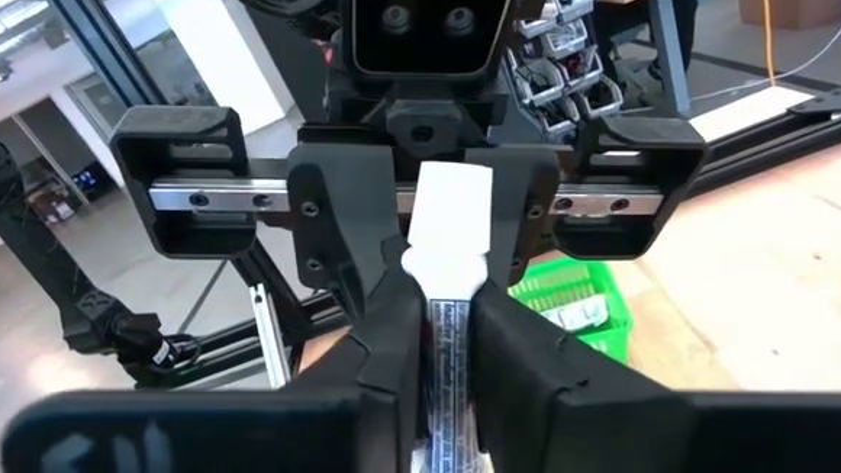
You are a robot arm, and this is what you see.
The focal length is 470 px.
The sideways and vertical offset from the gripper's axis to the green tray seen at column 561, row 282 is 16.0 cm right and 17.4 cm down.
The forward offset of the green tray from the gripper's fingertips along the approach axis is 32.6 cm.
